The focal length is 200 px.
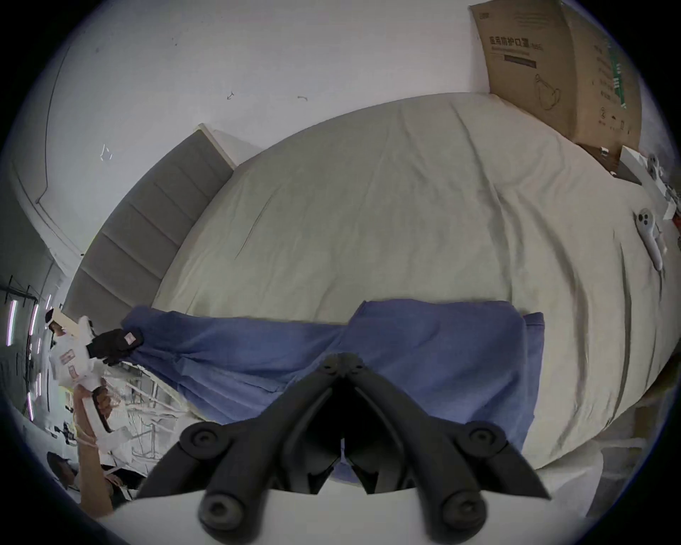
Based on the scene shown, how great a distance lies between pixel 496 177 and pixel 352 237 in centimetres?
27.1

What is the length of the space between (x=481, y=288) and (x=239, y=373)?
1.049ft

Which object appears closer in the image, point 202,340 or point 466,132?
point 202,340

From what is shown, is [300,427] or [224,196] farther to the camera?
[224,196]

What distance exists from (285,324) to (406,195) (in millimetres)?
266

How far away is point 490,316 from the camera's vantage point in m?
0.157

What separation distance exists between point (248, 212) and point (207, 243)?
0.176 metres

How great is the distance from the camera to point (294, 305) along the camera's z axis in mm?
267

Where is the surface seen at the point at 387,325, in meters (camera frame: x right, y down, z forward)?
(0.048, 0.053, 0.196)

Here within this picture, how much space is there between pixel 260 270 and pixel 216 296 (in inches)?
4.82

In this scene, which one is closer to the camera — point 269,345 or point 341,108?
point 269,345

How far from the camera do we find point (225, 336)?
269 mm

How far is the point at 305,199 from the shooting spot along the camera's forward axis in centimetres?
41.0

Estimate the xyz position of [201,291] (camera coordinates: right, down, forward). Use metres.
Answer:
(-0.322, 0.042, 0.395)

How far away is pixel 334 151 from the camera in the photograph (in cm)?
50.9

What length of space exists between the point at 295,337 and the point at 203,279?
0.339 meters

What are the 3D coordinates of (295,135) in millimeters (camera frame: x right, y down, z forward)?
(-229, -699, 852)

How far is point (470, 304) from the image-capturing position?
0.577 feet

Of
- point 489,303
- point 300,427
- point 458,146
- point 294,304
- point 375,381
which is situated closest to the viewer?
point 300,427

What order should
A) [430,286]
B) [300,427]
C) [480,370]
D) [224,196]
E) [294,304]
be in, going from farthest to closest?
[224,196], [294,304], [430,286], [480,370], [300,427]

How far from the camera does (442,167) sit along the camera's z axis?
305 millimetres

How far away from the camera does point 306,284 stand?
280 millimetres

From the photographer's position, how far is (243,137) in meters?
0.890
